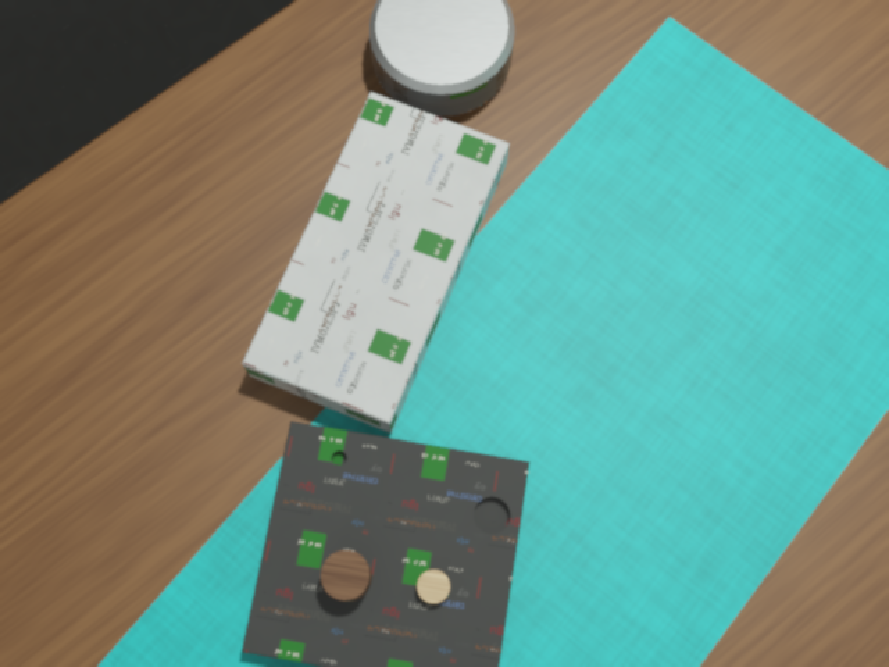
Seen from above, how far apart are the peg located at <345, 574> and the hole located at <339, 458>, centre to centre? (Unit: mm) around 63 mm
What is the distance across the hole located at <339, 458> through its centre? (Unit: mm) around 8 mm
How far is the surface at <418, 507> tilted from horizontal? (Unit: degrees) around 0°
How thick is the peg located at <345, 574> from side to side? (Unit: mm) around 25 mm
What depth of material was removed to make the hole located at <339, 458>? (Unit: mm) around 6 mm
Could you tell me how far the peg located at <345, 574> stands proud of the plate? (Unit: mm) around 19 mm
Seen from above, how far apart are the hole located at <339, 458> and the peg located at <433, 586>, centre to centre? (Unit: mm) around 84 mm
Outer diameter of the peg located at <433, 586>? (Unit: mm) around 17 mm
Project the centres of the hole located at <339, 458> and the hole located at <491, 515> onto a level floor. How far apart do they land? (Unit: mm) around 87 mm
